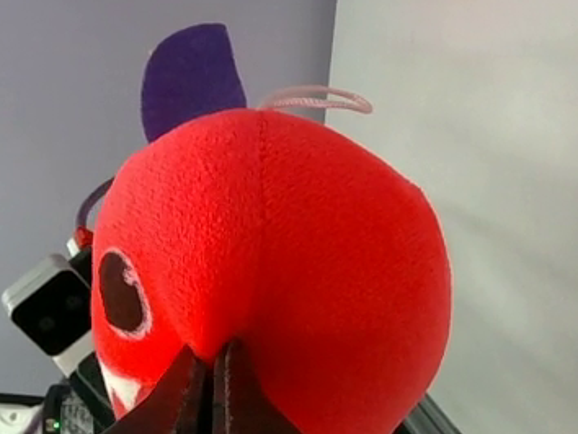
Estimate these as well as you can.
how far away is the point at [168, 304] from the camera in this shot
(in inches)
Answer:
Roughly 5.4 in from the viewpoint.
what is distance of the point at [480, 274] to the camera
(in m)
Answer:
The point at [480, 274] sits about 0.498 m away.
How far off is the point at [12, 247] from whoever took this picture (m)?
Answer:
0.791 m.
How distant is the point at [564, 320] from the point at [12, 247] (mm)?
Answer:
Somewhere around 646 mm.
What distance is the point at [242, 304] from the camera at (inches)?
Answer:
Around 5.3 in.
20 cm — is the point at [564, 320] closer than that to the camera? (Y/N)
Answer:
N.
